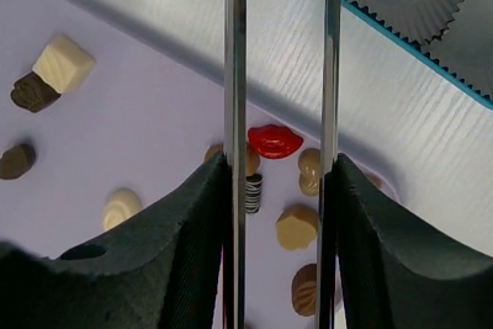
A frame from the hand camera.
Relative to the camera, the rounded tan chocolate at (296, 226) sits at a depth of 295 mm.
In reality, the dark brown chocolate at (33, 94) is 22 mm wide.
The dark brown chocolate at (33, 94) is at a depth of 291 mm.
